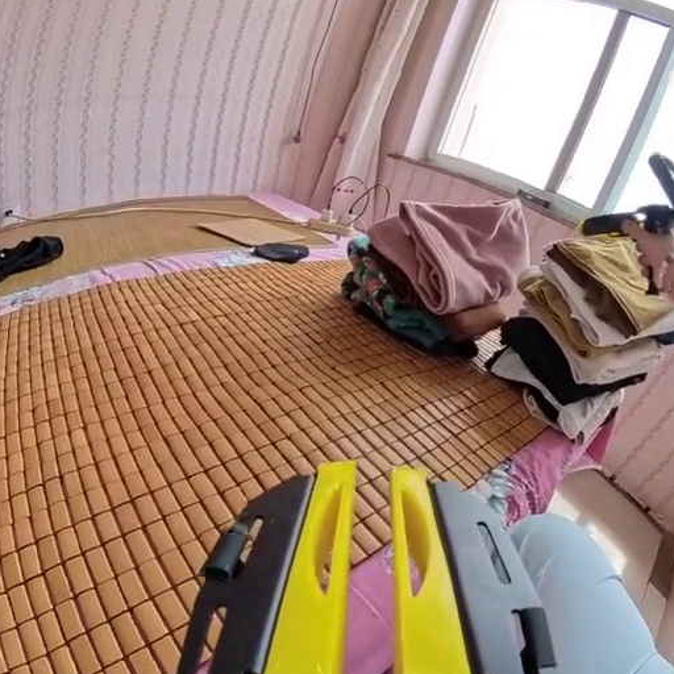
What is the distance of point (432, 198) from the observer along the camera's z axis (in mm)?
1944

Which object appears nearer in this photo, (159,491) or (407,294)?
(159,491)

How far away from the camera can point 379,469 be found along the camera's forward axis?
468 millimetres

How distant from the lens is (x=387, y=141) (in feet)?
6.783

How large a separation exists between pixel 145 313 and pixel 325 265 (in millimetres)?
585

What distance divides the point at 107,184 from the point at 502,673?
206.7cm

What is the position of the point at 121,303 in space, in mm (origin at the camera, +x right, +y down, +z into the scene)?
(-465, -100, 761)

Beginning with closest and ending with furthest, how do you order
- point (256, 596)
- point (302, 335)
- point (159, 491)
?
point (256, 596), point (159, 491), point (302, 335)

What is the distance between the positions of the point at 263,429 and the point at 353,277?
0.542 meters

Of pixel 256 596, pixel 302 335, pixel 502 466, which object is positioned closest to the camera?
pixel 256 596

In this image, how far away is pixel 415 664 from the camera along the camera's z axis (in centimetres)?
4.7

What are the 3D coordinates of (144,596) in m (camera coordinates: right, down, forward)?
(-0.196, 0.227, 0.267)

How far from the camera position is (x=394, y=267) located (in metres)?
0.792

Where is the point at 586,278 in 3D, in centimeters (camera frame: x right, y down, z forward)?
(46.3, -14.4, 62.3)

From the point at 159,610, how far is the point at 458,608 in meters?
0.338

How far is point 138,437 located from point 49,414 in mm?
162

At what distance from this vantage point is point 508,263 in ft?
2.594

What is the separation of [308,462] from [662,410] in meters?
1.516

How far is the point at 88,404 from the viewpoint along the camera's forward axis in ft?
1.582

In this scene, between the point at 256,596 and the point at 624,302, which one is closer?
the point at 256,596

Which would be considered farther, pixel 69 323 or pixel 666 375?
pixel 666 375

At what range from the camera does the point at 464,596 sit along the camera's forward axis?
6.1cm

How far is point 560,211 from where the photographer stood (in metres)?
1.556
